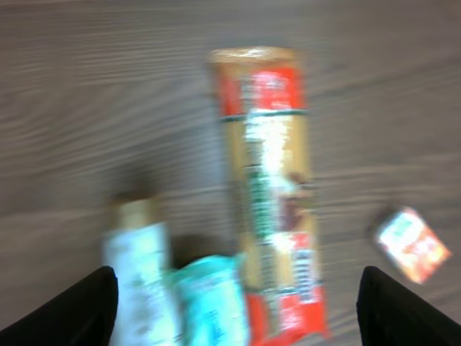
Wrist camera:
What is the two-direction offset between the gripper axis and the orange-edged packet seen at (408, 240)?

19.2 cm to the right, 14.3 cm down.

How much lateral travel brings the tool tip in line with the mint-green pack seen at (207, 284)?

2.5 cm to the left.

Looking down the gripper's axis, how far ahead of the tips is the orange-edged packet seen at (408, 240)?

~20.3 cm.

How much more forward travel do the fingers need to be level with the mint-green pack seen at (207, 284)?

~15.9 cm.

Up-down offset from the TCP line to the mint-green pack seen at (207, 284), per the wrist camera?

16.3 cm down.

